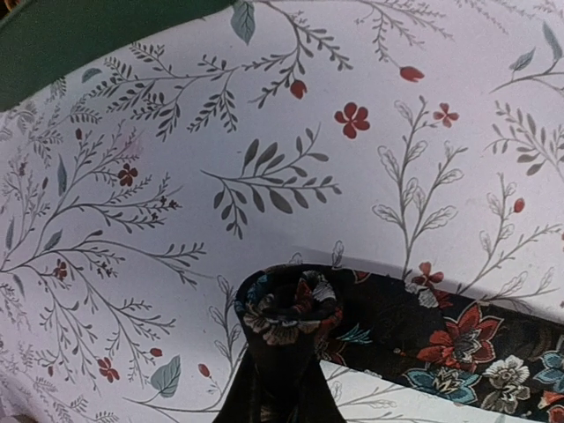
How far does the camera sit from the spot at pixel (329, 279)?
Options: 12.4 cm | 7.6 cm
12.4 cm
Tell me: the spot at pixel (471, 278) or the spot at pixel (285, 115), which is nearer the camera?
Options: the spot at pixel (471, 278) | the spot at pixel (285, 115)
the spot at pixel (471, 278)
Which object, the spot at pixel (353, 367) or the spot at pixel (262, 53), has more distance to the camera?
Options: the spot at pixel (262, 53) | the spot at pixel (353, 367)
the spot at pixel (262, 53)
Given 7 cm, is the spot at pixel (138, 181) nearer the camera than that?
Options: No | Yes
No
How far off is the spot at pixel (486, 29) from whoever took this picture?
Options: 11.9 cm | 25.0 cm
11.9 cm
